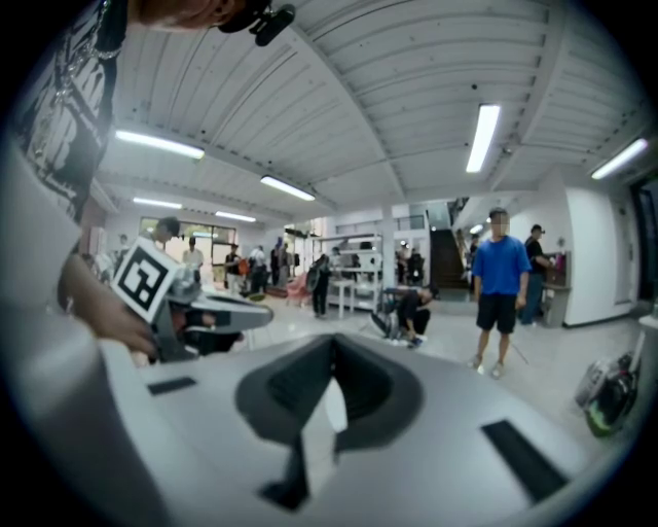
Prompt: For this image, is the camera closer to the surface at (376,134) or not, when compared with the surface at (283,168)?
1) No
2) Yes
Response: 2

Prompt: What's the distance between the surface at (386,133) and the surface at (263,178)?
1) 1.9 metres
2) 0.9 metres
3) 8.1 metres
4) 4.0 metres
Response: 1

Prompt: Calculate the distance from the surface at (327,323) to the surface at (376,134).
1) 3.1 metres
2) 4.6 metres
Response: 1

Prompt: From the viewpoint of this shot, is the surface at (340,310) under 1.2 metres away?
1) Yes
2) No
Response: 2

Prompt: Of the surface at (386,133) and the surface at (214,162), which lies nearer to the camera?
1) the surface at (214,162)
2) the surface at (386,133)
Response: 2

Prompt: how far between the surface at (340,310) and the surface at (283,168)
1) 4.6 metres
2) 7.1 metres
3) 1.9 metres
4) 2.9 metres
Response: 4

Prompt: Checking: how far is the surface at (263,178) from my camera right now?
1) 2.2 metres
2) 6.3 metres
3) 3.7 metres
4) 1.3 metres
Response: 1

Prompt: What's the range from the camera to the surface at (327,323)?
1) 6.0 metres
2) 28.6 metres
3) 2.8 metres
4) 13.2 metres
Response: 3

